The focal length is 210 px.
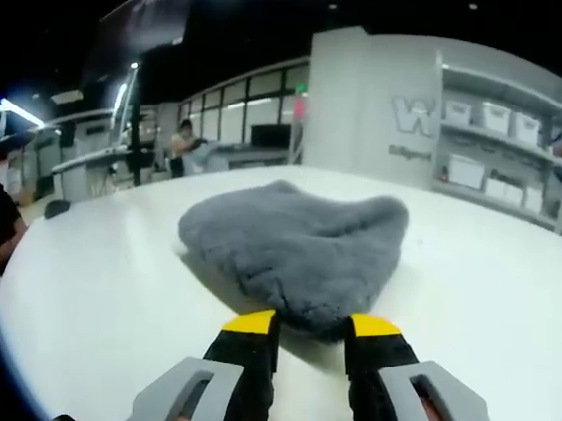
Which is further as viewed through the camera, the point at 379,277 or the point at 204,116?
the point at 204,116

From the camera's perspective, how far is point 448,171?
1.53 meters

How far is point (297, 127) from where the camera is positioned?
101.14 inches

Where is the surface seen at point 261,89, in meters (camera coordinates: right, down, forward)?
(-0.459, -2.489, 3.824)

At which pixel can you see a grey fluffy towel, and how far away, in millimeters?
[297, 233], 172 millimeters

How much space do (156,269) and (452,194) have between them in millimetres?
2460

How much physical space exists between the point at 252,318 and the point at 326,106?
274.4 cm

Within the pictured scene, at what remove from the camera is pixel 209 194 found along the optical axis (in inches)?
18.91

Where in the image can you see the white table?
(103, 298)

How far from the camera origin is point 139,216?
32.9 centimetres

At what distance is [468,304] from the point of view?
0.425ft

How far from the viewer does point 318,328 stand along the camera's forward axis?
0.10 meters

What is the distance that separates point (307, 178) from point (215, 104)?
5.14m

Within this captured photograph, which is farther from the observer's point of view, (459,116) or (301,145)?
(301,145)

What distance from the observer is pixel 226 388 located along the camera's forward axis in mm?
52

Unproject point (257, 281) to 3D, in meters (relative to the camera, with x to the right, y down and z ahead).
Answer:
(-0.016, 0.046, 0.132)

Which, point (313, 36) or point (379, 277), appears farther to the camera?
point (313, 36)

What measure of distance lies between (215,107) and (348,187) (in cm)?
527.1

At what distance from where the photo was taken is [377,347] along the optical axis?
0.07m
